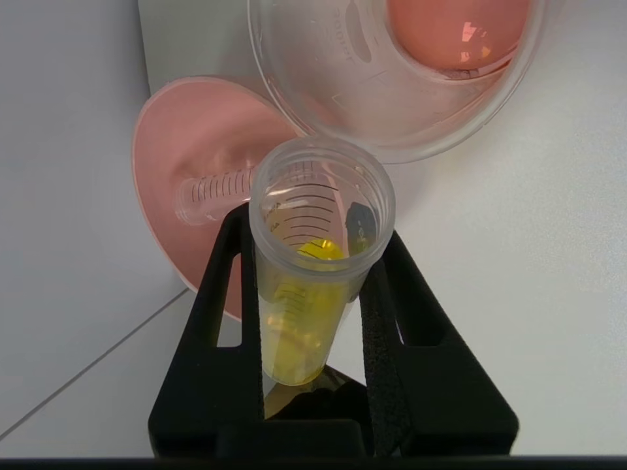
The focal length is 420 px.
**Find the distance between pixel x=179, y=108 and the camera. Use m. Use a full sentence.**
Pixel x=179, y=108 is at a depth of 0.226 metres.

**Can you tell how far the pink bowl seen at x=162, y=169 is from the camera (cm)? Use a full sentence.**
From the lens, the pink bowl seen at x=162, y=169 is about 26.2 centimetres away.

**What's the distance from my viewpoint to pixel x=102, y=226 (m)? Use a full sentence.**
Pixel x=102, y=226 sits 0.319 metres from the camera.

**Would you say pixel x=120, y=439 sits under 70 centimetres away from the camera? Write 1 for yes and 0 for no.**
1

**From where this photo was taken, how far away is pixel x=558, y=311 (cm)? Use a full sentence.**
The z-distance from the camera to pixel x=558, y=311 is 24.3 centimetres.

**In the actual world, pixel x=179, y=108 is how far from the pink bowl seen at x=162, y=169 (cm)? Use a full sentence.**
The straight-line distance between pixel x=179, y=108 and the pink bowl seen at x=162, y=169 is 5.1 centimetres.

